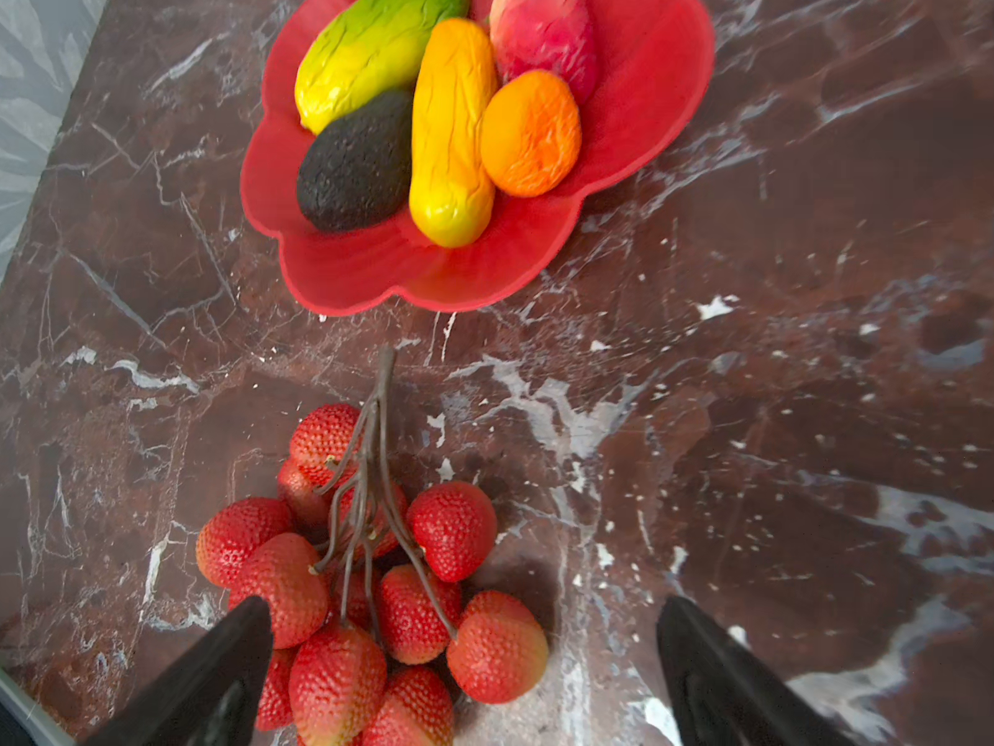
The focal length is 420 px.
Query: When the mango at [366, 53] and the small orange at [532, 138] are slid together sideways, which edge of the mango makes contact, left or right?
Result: right
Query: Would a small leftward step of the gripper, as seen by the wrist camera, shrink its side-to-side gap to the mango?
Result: yes
